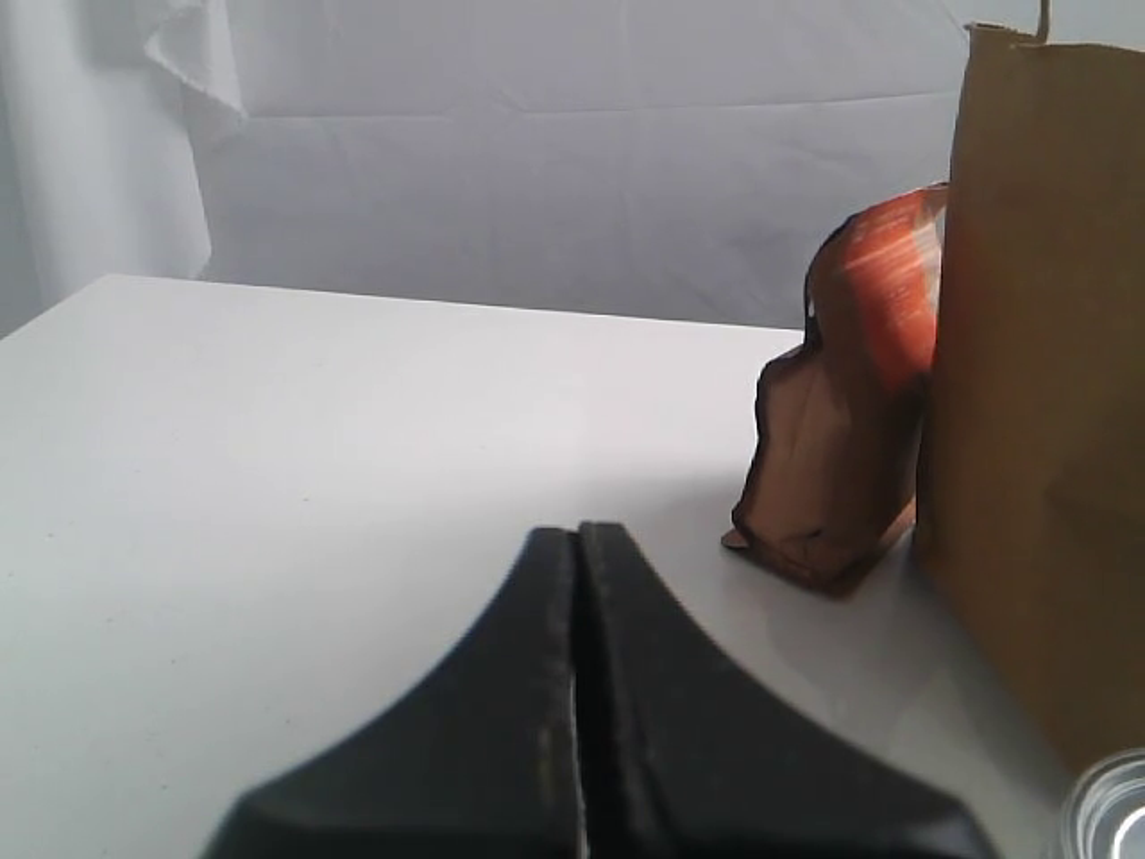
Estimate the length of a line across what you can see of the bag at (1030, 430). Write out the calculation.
Real size ≈ 23.9 cm
Edge pixels: (1030, 36), (1030, 713)
Apparent size = 713 - 36 = 677 px
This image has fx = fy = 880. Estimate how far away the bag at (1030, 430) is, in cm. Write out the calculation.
Distance = focal length × real size / apparent size = 880 × 23.9 / 677 = 31.1 cm
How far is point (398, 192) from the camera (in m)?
0.887
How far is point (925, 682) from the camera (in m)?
0.365
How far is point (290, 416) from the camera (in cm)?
52.9
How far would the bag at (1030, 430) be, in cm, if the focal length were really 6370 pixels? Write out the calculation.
Distance = focal length × real size / apparent size = 6370 × 23.9 / 677 = 224.9 cm
